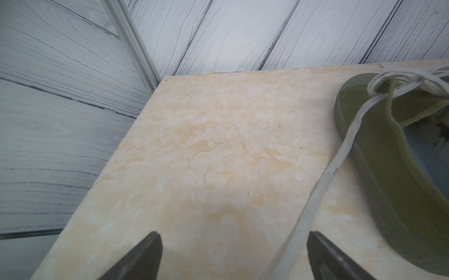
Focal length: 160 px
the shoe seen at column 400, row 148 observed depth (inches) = 5.7
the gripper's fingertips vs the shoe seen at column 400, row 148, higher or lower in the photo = lower
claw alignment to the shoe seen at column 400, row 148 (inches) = right 6.3 and up 0.8
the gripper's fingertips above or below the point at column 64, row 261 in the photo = above
